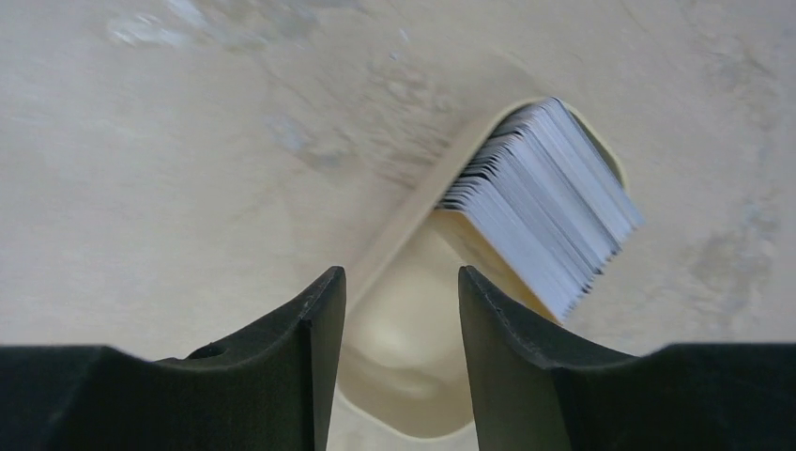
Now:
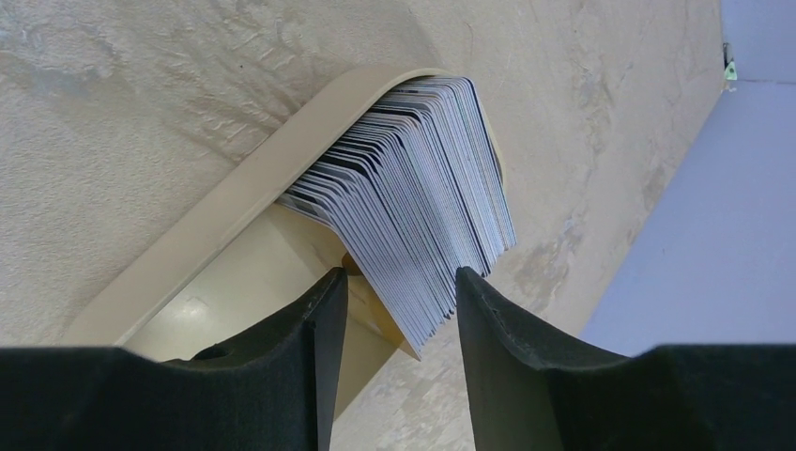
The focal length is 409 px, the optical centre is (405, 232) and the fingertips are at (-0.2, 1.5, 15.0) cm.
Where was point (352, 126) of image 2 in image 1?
[480, 149]
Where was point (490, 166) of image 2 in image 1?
[593, 159]
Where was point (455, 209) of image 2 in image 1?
[569, 196]
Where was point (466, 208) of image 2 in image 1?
[579, 193]
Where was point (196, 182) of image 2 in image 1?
[394, 207]
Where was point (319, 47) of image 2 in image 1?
[462, 104]
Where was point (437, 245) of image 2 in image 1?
[559, 227]
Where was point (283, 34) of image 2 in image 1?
[438, 102]
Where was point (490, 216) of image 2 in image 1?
[605, 198]
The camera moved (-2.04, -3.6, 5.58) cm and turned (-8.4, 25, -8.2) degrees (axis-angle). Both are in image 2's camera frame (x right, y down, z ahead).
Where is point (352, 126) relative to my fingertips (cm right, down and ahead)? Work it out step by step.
In image 1: (480, 149)
Lens distortion: small
Corrected for the turn = (480, 149) rotated by (8.4, -25, 8.2) degrees = (315, 81)
Shift in y = 81 - 126 = -45 px
Pixels from centre = 81 - 232 = -151 px
Depth = (focal length × move down - pixels from centre × move ahead) / shift = (409 × (-3.6) - (-151) × 5.58) / (-45) = (-1472.4 - (-842.58)) / (-45) = -629.82 / (-45) = 14.0 cm
Right of the camera = (x - centre x) × depth / focal length = (352 - 405) × 14.0 / 409 = -1.8 cm
Down from the camera = (y - centre y) × depth / focal length = (126 - 232) × 14.0 / 409 = -3.6 cm
From the fingertips = (right, down, depth) - fingertips = (-1.8, -3.6, 14.0) - (-0.2, 1.5, 15.0) = (-1.6, -5.1, -1.0) cm
Would the fingertips close on that exact spot? no
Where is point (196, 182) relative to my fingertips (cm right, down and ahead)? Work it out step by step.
In image 1: (394, 207)
Lens distortion: small
Corrected for the turn = (394, 207) rotated by (8.4, -25, 8.2) degrees = (208, 123)
Shift in y = 123 - 182 = -59 px
Pixels from centre = 123 - 232 = -109 px
Depth = (focal length × move down - pixels from centre × move ahead) / shift = (409 × (-3.6) - (-109) × 5.58) / (-59) = (-1472.4 - (-608.22)) / (-59) = -864.18 / (-59) = 14.6 cm
Right of the camera = (x - centre x) × depth / focal length = (196 - 405) × 14.6 / 409 = -7.5 cm
Down from the camera = (y - centre y) × depth / focal length = (182 - 232) × 14.6 / 409 = -1.8 cm
From the fingertips = (right, down, depth) - fingertips = (-7.5, -1.8, 14.6) - (-0.2, 1.5, 15.0) = (-7.3, -3.3, -0.4) cm
Would the fingertips close on that exact spot? no
